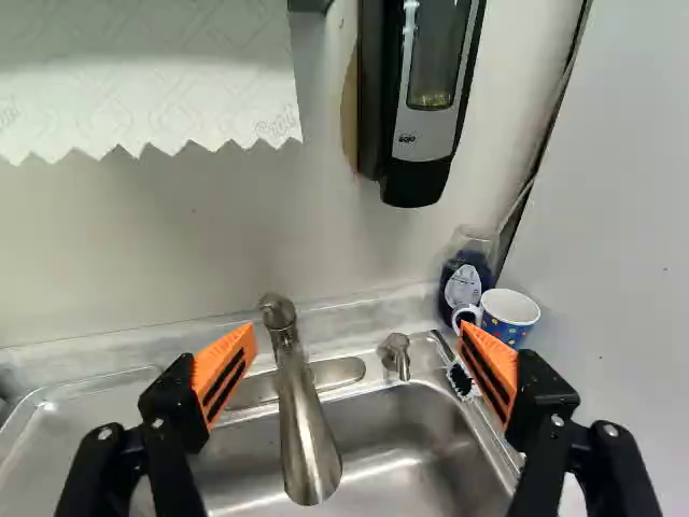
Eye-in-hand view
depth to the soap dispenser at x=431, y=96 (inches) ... 10.8
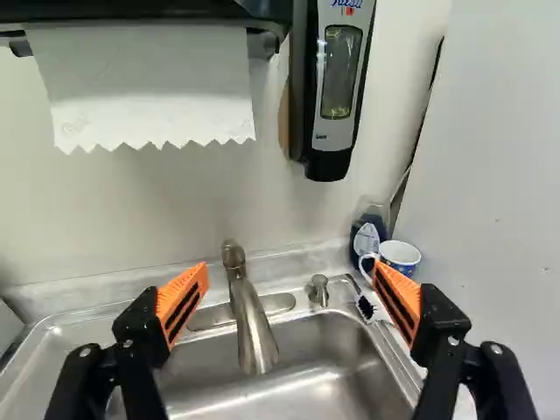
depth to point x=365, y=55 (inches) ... 12.7
